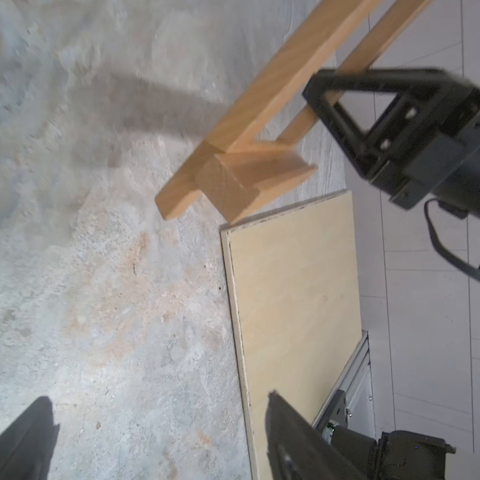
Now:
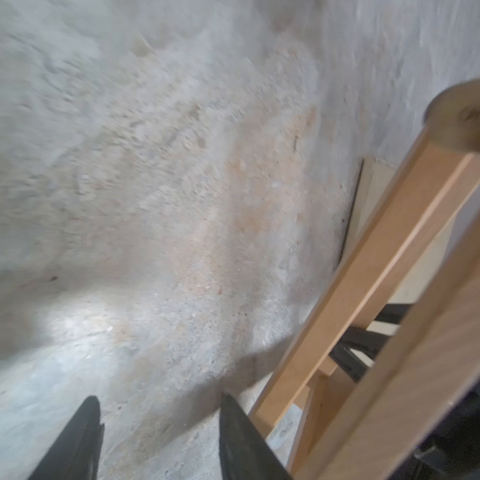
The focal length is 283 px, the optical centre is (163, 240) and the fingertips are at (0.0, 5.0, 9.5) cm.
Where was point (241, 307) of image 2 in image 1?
[129, 422]
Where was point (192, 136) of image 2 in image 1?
[13, 334]
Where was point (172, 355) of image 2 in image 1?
out of view
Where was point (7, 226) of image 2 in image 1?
out of view
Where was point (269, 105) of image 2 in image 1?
[92, 261]
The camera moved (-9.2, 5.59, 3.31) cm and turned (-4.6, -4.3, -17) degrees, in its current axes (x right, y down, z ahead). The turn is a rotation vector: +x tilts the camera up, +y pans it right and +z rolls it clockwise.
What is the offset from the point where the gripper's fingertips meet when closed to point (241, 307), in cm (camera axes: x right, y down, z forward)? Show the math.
In image 1: (129, 422)
Lens distortion: small
Corrected for the turn = (129, 422) rotated by (4.6, 4.3, 17) degrees = (106, 376)
Shift in x = 106 - 241 = -135 px
Pixels from centre = 106 - 163 = -57 px
Depth = (focal length · move right - pixels from centre · move ahead) / shift = (283 · (-9.2) - (-57) · 3.31) / (-135) = (-2603.6 - (-188.67)) / (-135) = -2414.93 / (-135) = 17.9 cm
Right of the camera ≈ 4.9 cm
Down from the camera ≈ 3.9 cm
From the fingertips = (right, down, depth) - fingertips = (4.9, 3.9, 17.9) - (0.0, 5.0, 9.5) = (4.9, -1.1, 8.4) cm
Would the fingertips close on that exact spot? no
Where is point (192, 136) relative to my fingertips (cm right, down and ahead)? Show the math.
In image 1: (13, 334)
Lens distortion: small
Corrected for the turn = (13, 334) rotated by (4.6, 4.3, 17) degrees = (25, 265)
Shift in x = 25 - 192 = -167 px
Pixels from centre = 25 - 163 = -138 px
Depth = (focal length · move right - pixels from centre · move ahead) / shift = (283 · (-9.2) - (-138) · 3.31) / (-167) = (-2603.6 - (-456.78)) / (-167) = -2146.82 / (-167) = 12.9 cm
Right of the camera ≈ 1.3 cm
Down from the camera ≈ -4.4 cm
From the fingertips = (right, down, depth) - fingertips = (1.3, -4.4, 12.9) - (0.0, 5.0, 9.5) = (1.3, -9.4, 3.4) cm
Would the fingertips close on that exact spot? no
